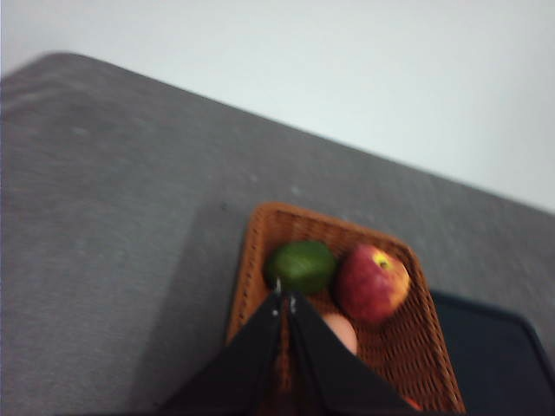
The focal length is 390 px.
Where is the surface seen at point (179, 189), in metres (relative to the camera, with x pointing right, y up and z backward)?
(-0.138, 0.023, -0.501)

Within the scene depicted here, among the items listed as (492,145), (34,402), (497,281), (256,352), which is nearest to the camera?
(256,352)

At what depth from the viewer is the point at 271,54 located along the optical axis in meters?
0.658

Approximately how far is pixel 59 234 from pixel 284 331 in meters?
0.357

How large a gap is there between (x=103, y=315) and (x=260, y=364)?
1.020ft

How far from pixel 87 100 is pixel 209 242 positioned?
31.4 cm

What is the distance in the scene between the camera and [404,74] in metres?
0.664

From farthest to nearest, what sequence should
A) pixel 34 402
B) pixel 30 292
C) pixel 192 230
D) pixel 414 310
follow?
pixel 192 230, pixel 414 310, pixel 30 292, pixel 34 402

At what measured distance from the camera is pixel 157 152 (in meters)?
0.543

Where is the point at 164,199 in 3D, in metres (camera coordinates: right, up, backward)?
(-0.151, 0.009, -0.477)

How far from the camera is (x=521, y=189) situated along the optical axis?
792 mm

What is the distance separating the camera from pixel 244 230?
0.481 m

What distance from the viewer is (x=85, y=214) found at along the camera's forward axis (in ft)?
1.383

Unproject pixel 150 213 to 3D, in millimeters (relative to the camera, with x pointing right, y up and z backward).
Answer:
(-158, -7, -452)

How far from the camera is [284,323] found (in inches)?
4.37

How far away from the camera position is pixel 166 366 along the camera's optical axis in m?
0.330

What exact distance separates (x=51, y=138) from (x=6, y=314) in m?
0.255

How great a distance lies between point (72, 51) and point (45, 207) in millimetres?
395

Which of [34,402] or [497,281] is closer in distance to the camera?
[34,402]

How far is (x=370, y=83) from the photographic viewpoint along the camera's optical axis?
678 millimetres

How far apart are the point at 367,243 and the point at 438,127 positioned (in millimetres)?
374

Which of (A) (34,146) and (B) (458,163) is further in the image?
(B) (458,163)

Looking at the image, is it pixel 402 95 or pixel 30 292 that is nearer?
pixel 30 292
